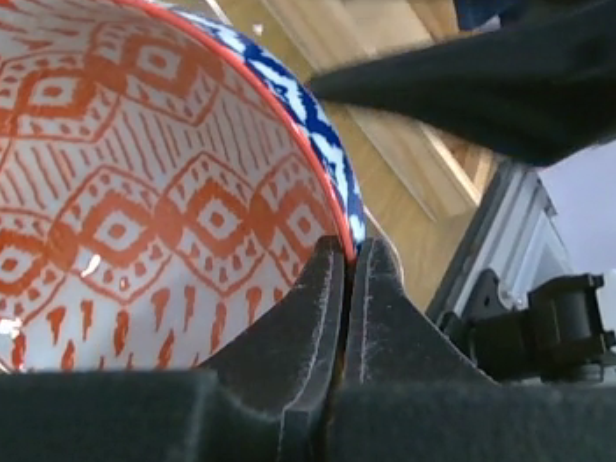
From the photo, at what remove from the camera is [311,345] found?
9.0cm

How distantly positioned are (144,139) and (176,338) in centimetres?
5.5

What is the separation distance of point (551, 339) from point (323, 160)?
48.3 centimetres

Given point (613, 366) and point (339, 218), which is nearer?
point (339, 218)

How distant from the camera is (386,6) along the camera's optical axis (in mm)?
721

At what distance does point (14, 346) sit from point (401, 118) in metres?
0.125

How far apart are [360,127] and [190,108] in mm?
460

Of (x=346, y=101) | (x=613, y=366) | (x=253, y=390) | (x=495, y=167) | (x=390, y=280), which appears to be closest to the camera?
(x=253, y=390)

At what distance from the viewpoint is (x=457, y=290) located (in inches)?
26.28

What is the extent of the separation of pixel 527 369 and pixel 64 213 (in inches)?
18.61

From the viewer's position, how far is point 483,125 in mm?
201

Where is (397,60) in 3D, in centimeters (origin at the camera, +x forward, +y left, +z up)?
(18.0, -2.4, 4.6)

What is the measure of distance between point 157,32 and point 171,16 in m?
0.021

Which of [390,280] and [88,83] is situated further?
[88,83]

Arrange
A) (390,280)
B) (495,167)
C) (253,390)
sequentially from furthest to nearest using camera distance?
(495,167) → (390,280) → (253,390)

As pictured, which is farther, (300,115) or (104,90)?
(104,90)

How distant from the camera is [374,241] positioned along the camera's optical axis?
142 mm

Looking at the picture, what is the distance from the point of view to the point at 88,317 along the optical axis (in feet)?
0.662

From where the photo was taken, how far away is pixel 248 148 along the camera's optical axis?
17.4cm

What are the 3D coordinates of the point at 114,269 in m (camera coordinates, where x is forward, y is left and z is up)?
(0.204, 0.054, -0.010)

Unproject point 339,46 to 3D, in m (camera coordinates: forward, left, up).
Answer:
(0.573, -0.027, 0.156)

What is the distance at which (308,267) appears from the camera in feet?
0.410

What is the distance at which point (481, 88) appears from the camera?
0.584 ft
